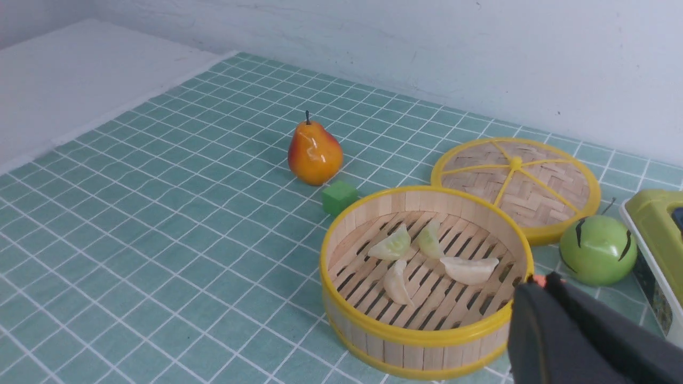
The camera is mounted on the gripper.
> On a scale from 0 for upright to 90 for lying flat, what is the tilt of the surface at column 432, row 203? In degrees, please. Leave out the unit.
13
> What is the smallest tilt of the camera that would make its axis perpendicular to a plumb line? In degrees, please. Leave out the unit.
38
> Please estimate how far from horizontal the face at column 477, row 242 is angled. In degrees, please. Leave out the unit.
3
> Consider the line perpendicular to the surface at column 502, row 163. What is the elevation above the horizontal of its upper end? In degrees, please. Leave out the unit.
82
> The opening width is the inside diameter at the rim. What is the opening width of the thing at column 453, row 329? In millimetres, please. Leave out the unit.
216
